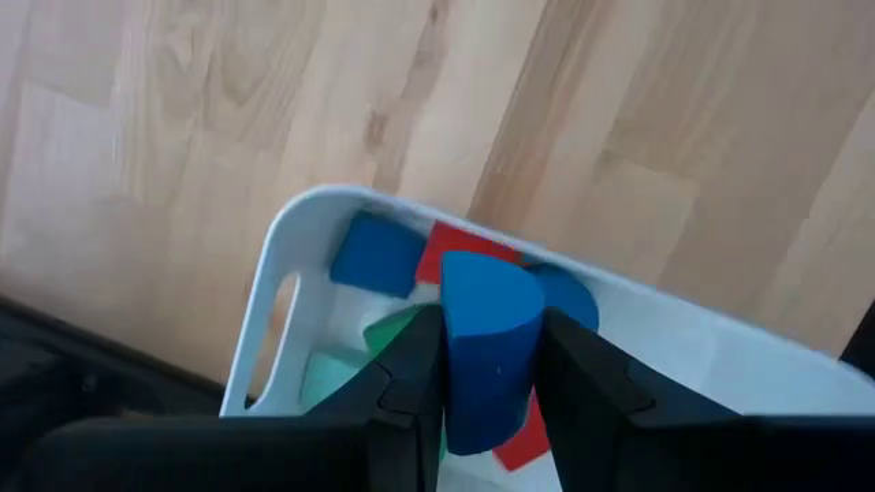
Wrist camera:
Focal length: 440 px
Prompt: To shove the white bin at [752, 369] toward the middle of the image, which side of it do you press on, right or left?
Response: right

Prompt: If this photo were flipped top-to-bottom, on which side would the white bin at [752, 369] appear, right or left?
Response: right

